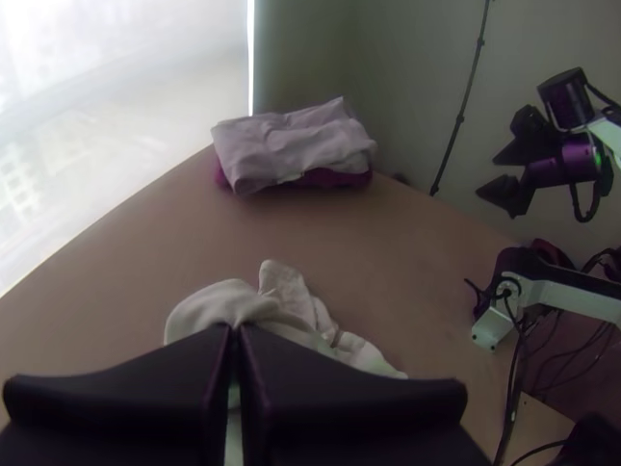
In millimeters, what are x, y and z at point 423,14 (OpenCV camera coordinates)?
(646, -1092, 1370)

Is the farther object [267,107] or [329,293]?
[267,107]

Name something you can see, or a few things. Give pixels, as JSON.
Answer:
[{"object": "shirt", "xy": [274, 311]}]

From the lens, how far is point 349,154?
1.937 ft

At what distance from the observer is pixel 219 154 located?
0.606m

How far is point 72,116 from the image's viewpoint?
56.5cm

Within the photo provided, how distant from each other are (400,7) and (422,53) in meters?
0.269

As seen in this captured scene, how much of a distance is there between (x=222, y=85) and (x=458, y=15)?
49.22 inches

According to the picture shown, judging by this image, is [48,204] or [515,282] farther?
[48,204]

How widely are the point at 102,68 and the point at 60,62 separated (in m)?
0.112

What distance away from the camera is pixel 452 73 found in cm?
150.0

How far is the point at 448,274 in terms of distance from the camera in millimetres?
548

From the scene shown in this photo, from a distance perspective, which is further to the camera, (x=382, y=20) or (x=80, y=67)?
(x=382, y=20)

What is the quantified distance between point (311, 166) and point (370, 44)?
1418 millimetres

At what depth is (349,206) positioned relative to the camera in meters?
0.640

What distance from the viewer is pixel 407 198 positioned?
0.688 meters

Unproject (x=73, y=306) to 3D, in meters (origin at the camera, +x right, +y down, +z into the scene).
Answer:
(-0.339, 0.109, 0.385)

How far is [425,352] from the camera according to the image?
433 millimetres
